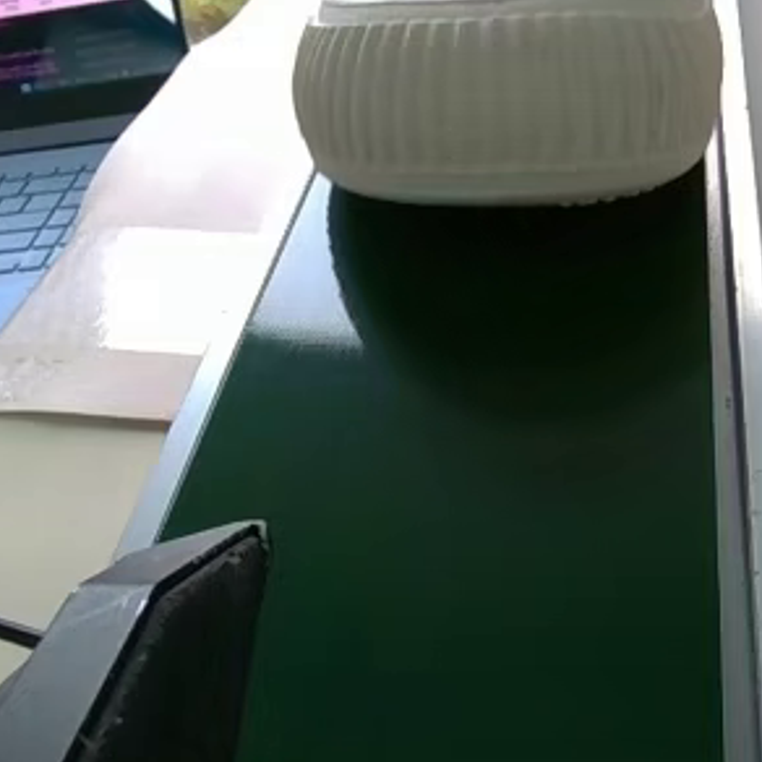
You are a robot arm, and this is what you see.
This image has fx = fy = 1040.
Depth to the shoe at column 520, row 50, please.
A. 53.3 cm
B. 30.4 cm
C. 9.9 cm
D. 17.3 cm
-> D
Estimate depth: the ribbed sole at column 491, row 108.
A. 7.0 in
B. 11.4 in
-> A
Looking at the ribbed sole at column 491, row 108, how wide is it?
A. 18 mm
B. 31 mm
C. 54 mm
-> B
